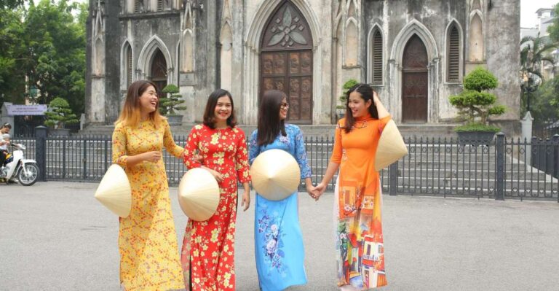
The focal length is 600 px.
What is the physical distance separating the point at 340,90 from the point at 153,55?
8563 mm

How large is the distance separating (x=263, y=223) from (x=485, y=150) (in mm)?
10700

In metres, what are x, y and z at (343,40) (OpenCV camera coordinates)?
(2.23, -3.63, 20.86)

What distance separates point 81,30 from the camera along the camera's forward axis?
45312 millimetres

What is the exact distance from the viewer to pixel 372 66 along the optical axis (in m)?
21.5

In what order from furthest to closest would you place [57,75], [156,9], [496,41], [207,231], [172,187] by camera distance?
1. [57,75]
2. [156,9]
3. [496,41]
4. [172,187]
5. [207,231]

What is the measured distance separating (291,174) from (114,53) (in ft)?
73.4

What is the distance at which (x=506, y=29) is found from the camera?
19.7 meters

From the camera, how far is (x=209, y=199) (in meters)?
4.54

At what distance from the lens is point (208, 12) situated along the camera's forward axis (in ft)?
75.8

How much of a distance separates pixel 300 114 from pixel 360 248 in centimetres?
1764

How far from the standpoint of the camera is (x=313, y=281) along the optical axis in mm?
5711

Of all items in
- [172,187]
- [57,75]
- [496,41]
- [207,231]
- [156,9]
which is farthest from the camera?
[57,75]

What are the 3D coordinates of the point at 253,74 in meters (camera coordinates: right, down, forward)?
(-0.98, -2.69, 22.91)

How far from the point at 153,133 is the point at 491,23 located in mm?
17374

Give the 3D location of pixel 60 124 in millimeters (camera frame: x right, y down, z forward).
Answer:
(-9929, -955, 27219)

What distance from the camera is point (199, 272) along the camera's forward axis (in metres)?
4.71

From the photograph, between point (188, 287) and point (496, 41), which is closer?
point (188, 287)

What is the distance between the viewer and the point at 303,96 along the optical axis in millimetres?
22484

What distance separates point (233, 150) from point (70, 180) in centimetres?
1260

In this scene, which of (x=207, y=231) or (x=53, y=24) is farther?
(x=53, y=24)

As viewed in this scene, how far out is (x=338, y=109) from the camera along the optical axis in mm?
21297

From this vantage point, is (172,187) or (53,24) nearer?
(172,187)
